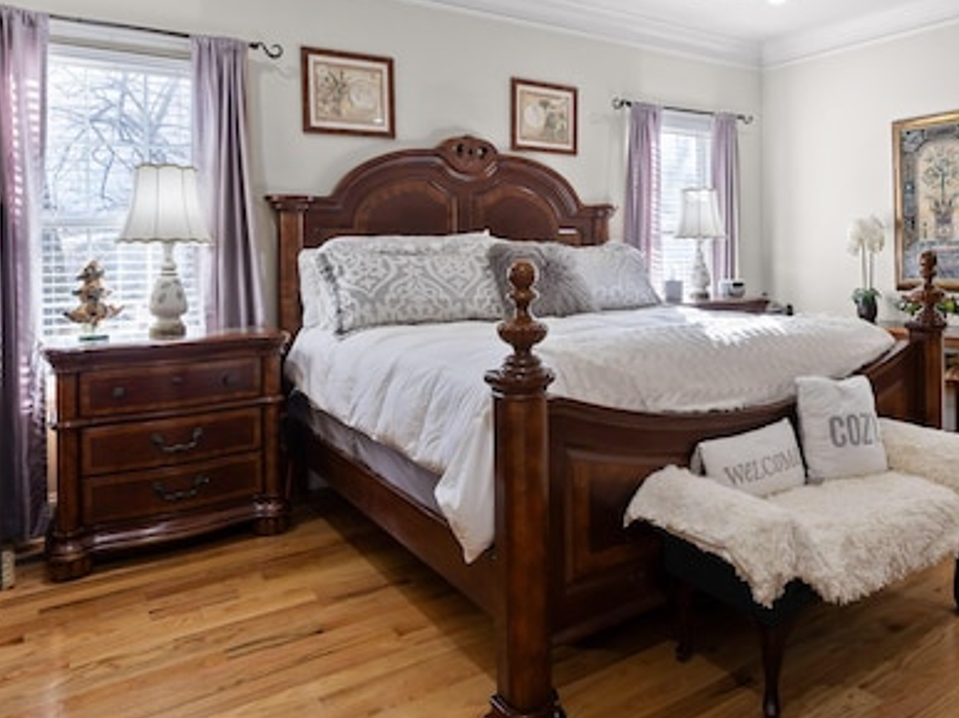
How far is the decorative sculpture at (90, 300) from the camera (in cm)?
324.0
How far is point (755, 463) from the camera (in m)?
2.436
